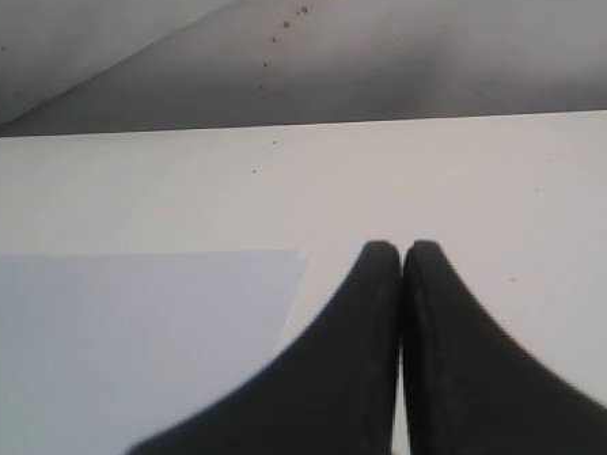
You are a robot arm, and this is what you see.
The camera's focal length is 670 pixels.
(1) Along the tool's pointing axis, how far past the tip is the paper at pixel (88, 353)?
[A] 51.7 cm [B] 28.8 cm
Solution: [B] 28.8 cm
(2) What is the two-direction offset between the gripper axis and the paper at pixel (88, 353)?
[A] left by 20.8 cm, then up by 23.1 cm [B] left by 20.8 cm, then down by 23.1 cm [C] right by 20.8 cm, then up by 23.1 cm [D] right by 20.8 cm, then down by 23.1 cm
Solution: [B] left by 20.8 cm, then down by 23.1 cm
